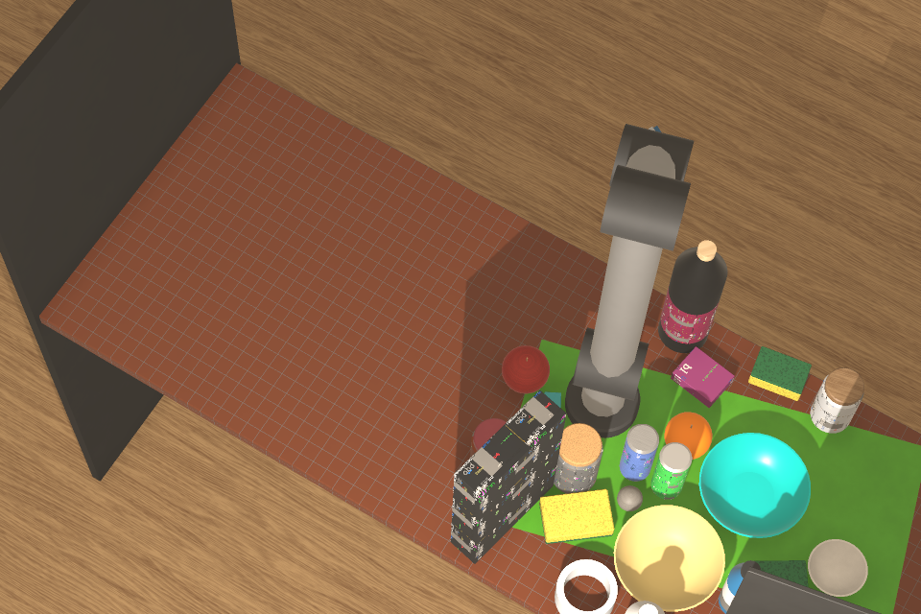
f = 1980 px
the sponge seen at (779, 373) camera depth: 3.4 metres
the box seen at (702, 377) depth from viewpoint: 3.4 metres
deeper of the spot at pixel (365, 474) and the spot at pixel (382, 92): the spot at pixel (382, 92)
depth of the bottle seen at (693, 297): 3.2 metres
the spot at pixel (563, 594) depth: 3.2 metres
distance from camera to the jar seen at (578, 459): 3.2 metres
